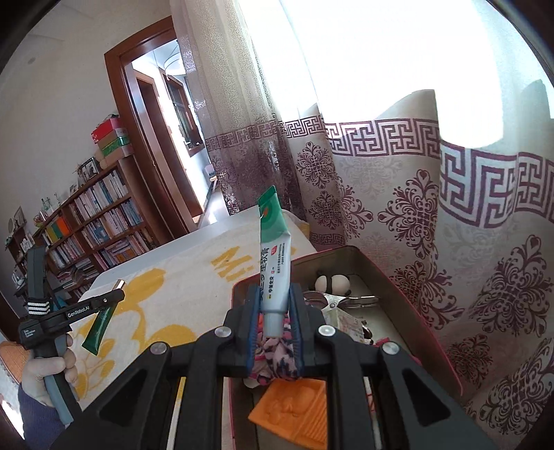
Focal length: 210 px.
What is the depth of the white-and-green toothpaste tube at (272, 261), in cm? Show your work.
Actual size ≈ 1.9 cm
Opposite edges: (260, 262), (290, 261)
Size in the image = √((290 − 260)² + (262 − 261)²) = 30 px
Depth = focal length × actual size / size in the image = 210 × 1.9 / 30 = 13.3 cm
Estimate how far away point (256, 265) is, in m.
0.40
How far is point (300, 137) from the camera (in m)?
0.54
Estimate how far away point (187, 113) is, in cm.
328.8
